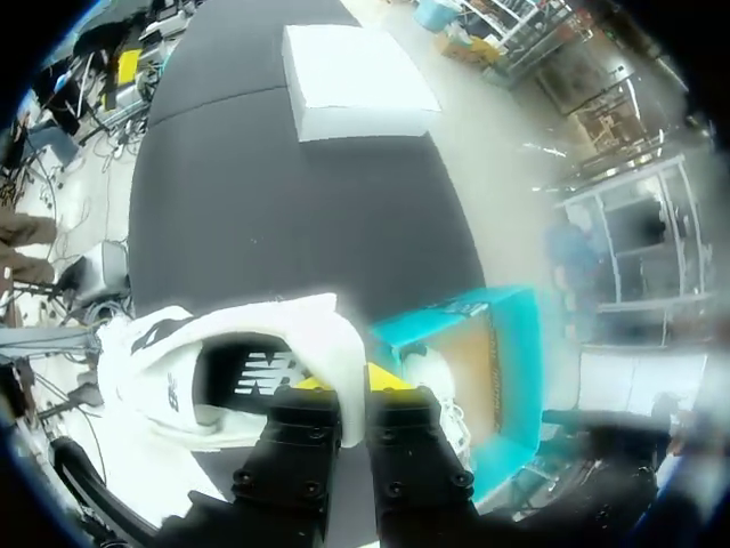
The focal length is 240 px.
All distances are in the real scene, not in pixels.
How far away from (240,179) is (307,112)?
0.563 ft

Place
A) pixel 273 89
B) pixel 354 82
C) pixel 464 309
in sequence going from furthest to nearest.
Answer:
pixel 273 89 > pixel 354 82 > pixel 464 309

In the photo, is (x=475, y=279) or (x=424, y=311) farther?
(x=475, y=279)

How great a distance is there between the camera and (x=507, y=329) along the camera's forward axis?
1.350ft

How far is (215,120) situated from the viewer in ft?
1.23

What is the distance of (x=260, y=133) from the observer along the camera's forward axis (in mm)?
399

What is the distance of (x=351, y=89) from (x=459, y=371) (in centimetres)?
59.4

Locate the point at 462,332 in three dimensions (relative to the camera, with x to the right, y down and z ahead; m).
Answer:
(0.214, 0.114, 0.449)

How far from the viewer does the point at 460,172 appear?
1.722 ft

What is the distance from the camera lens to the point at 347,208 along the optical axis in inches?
16.71

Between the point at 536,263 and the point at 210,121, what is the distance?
3.043 feet

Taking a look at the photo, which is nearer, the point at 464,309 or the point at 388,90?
the point at 464,309

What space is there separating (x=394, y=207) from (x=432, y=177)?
0.13 m

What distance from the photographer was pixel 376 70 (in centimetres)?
37.3

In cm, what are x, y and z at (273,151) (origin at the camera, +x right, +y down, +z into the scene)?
(-16.3, -24.3, 40.1)

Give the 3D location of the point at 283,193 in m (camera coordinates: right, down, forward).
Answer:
(-0.132, -0.149, 0.399)

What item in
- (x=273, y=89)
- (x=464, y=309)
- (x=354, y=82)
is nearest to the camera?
(x=464, y=309)

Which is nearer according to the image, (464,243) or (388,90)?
(388,90)

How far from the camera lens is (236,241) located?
371mm

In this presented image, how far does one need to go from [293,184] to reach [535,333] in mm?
514

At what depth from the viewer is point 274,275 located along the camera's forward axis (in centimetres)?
38.2

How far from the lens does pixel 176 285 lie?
334 mm

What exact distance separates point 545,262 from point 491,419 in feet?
1.62
